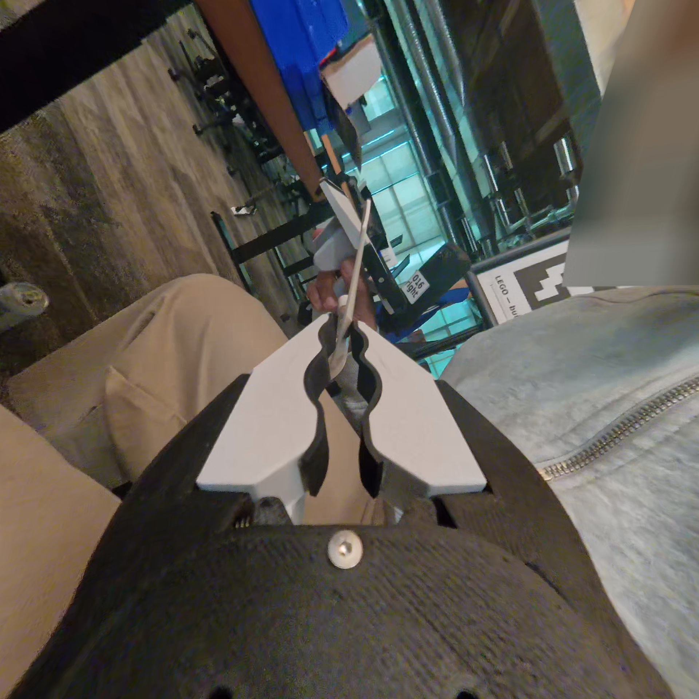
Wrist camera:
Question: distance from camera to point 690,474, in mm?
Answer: 169 millimeters

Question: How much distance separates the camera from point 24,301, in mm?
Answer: 540 millimeters

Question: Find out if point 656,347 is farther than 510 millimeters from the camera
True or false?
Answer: false

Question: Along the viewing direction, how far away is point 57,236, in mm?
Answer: 782 millimeters

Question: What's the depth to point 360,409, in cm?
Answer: 43.5 centimeters

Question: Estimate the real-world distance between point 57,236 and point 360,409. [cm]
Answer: 95.1 centimeters

